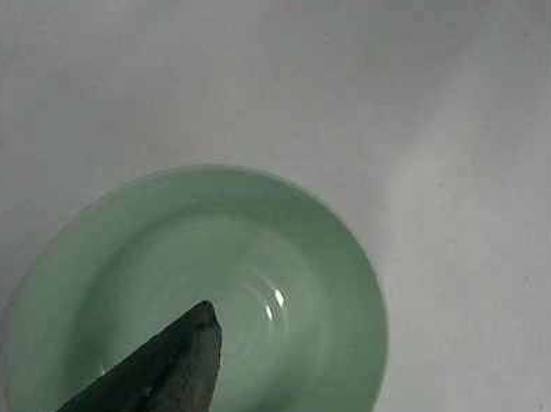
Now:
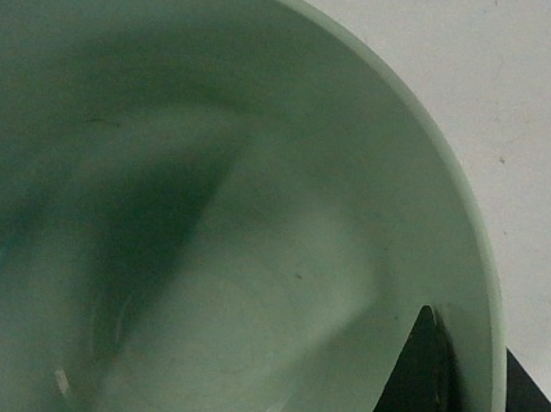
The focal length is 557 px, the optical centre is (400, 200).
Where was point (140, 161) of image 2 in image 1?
[135, 270]
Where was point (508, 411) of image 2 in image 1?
on the gripper
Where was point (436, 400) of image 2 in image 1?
on the gripper
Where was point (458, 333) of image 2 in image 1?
on the gripper
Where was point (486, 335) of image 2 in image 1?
on the gripper
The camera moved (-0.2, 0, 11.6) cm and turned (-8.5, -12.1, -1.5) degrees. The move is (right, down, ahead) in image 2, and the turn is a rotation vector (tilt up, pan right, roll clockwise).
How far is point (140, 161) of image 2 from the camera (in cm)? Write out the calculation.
In image 1: (135, 270)
Lens distortion: small
With the camera's turn undone = (135, 270) rotated by (8.5, 12.1, 1.5) degrees = (269, 180)
Disparity in x = 269 - 140 = 129 px
Pixels from centre = 269 - 400 = -131 px
Depth = (focal length * move right - pixels from centre * move ahead) / disparity = (557 * (-0.2) - (-131) * 11.6) / 129 = (-111.4 - (-1519.6)) / 129 = 1408.2 / 129 = 10.9 cm
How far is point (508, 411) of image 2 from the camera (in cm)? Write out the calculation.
In image 1: it moves with the camera, so can't triangulate
Estimated depth ≈ 7.3 cm
